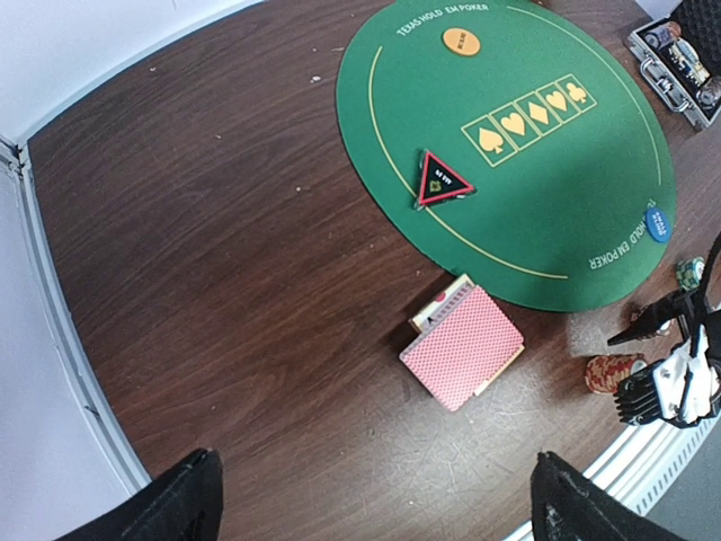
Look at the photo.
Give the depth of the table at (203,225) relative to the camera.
0.342 metres
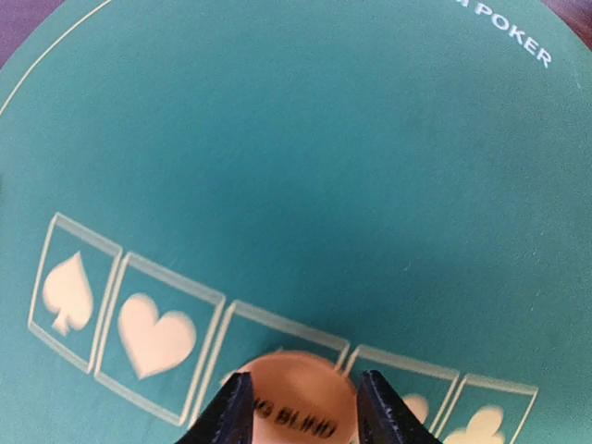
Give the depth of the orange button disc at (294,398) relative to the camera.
0.090 metres
